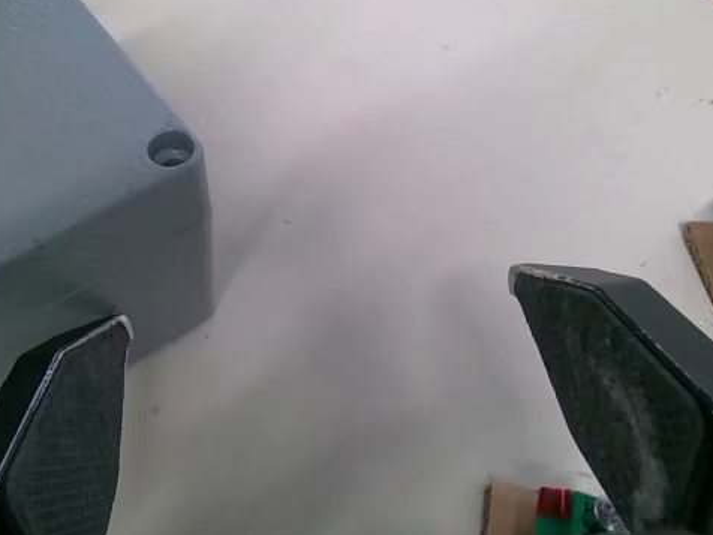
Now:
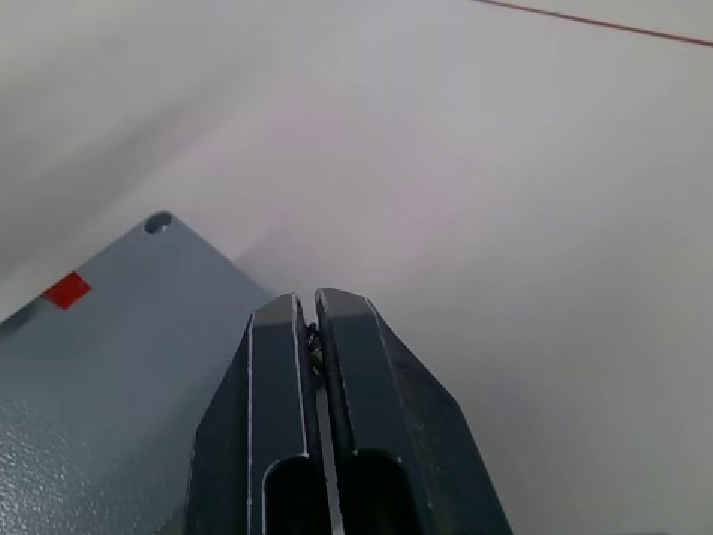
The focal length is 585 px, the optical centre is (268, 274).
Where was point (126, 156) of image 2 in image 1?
out of view
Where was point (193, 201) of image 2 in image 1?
out of view
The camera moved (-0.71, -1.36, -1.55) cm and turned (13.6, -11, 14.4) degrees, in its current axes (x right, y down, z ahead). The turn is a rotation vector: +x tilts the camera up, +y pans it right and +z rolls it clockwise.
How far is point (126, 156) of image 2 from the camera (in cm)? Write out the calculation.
Same point in image 1: out of view, so can't triangulate
Estimated depth ≈ 27.1 cm
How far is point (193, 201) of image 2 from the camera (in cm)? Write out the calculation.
Same point in image 1: out of view, so can't triangulate
Estimated depth ≈ 23.9 cm
